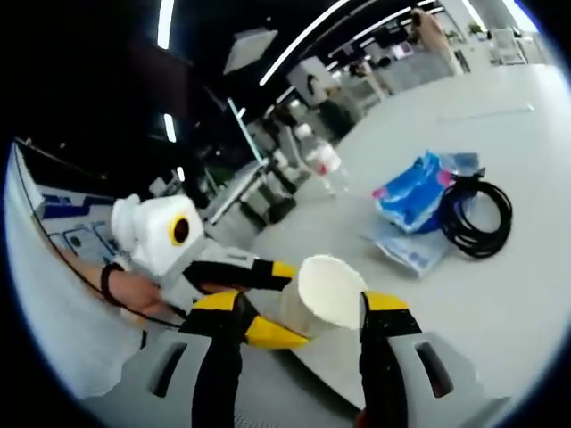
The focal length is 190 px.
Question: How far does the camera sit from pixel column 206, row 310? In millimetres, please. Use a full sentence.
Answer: Pixel column 206, row 310 lies at roughly 77 mm from the camera.

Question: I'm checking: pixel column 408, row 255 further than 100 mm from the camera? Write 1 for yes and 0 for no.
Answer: 1

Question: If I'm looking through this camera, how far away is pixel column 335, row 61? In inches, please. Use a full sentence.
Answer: The estimated depth of pixel column 335, row 61 from the camera is 109.1 in.

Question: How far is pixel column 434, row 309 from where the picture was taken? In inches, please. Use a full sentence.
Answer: The camera is separated from pixel column 434, row 309 by 4.9 in.

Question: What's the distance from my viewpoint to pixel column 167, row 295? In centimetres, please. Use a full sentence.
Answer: Pixel column 167, row 295 has a depth from the camera of 12.2 cm.

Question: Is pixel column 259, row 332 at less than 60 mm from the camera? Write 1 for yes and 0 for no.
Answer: 0

